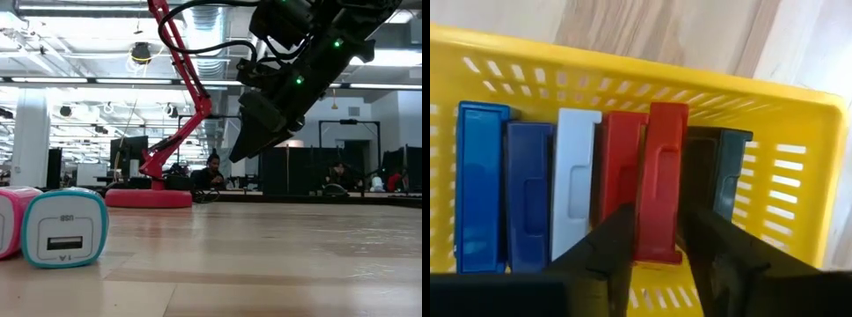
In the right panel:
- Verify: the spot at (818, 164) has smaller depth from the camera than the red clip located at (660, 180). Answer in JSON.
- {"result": false}
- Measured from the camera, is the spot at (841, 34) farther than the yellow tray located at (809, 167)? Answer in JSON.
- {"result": true}
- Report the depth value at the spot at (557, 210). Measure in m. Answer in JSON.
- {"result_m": 0.097}
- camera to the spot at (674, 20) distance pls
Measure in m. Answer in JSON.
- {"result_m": 0.145}
